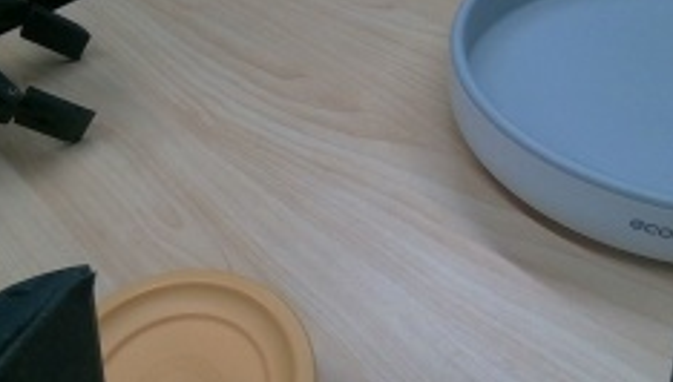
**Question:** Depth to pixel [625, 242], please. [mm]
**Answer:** The depth is 270 mm.

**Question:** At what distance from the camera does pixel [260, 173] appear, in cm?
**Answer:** Maybe 34.7 cm.

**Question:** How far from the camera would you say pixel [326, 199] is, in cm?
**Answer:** Looks like 33.0 cm.

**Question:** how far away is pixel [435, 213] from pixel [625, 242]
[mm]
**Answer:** It's about 88 mm.

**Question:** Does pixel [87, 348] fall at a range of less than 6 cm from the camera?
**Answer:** no

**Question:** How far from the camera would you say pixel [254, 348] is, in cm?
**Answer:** Around 17.4 cm.

